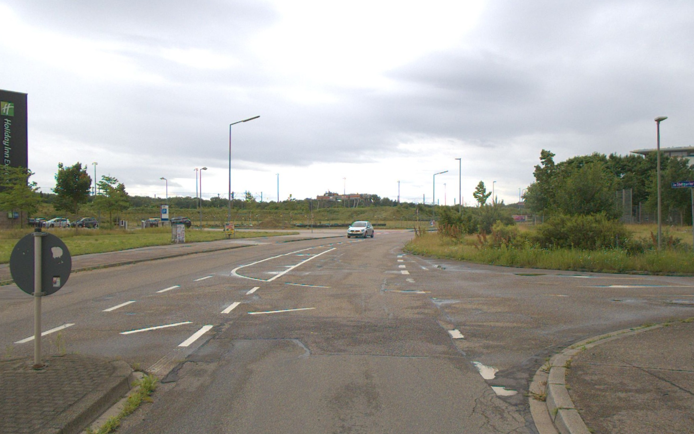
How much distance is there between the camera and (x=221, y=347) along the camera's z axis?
8220mm

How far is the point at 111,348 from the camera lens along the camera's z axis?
26.7 feet

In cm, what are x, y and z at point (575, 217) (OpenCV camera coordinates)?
(915, 0, 2592)

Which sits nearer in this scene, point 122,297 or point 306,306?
point 306,306

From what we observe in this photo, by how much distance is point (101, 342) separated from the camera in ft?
27.8

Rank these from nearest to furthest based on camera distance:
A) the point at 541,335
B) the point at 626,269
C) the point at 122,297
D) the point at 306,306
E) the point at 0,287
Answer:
the point at 541,335 < the point at 306,306 < the point at 122,297 < the point at 0,287 < the point at 626,269

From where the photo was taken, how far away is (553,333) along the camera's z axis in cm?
964

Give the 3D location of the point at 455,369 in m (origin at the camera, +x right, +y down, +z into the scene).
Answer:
(1.17, 1.58, 6.96)

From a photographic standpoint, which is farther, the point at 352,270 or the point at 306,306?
the point at 352,270

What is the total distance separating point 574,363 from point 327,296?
303 inches

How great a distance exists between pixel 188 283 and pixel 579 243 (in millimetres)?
15988

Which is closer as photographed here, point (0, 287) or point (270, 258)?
point (0, 287)

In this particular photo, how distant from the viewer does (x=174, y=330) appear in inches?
371

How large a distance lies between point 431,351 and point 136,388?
3.66 meters

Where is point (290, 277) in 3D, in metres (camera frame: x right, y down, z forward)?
(-1.62, 1.66, 18.44)

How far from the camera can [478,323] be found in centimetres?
1035

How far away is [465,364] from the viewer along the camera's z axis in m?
7.41

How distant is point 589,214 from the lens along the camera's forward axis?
2617cm

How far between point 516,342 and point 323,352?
9.10 feet

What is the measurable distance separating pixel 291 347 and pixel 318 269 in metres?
13.7

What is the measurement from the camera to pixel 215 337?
8859mm

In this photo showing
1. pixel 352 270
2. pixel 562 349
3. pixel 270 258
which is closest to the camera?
pixel 562 349

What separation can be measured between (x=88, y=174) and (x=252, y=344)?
5107cm
